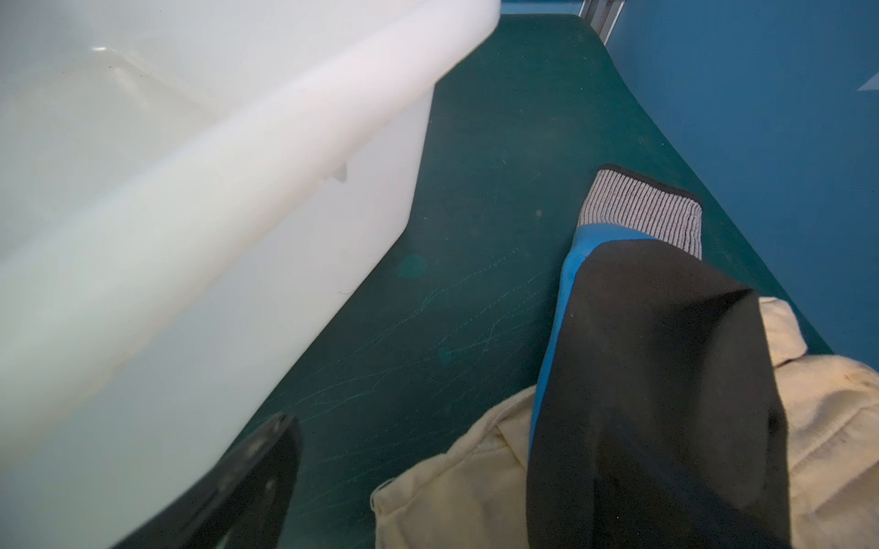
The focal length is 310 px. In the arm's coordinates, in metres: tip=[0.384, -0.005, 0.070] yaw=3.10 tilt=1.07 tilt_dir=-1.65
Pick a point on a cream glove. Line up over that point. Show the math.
Cream glove: pixel (451, 489)
Spot straight below the gripper: (433, 452)
Gap right in the picture ≈ 0.008 m
Gap up in the picture ≈ -0.013 m
Picture right, in the arm's axes = (cos(yaw), sin(yaw)) = (cos(3.10), sin(3.10)) = (-0.999, 0.042)
Picture up, in the arm's axes = (-sin(yaw), cos(yaw)) = (-0.042, -0.999)
Move = gap right * picture right + gap up * picture up = 0.008 * (-0.999, 0.042) + (-0.013) * (-0.042, -0.999) = (-0.007, 0.013) m
Target = tip + move = (0.384, -0.005) + (-0.007, 0.013) = (0.377, 0.008) m
Distance to move = sqrt((-0.007)^2 + 0.013^2) = 0.015 m
Lined up already (within 0.02 m)? 0.015 < 0.02, so yes
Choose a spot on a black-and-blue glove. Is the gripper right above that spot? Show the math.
Black-and-blue glove: pixel (666, 332)
Spot straight below the gripper: (433, 452)
Gap right in the picture ≈ 0.115 m
Gap up in the picture ≈ 0.049 m
Picture right, in the arm's axes = (cos(yaw), sin(yaw)) = (cos(3.10), sin(3.10)) = (-0.999, 0.042)
Picture up, in the arm's axes = (-sin(yaw), cos(yaw)) = (-0.042, -0.999)
Move = gap right * picture right + gap up * picture up = 0.115 * (-0.999, 0.042) + 0.049 * (-0.042, -0.999) = (-0.117, -0.044) m
Target = tip + move = (0.384, -0.005) + (-0.117, -0.044) = (0.267, -0.049) m
Distance to move = sqrt((-0.117)^2 + (-0.044)^2) = 0.125 m
Lined up (within 0.02 m)? 0.125 >= 0.02, so no
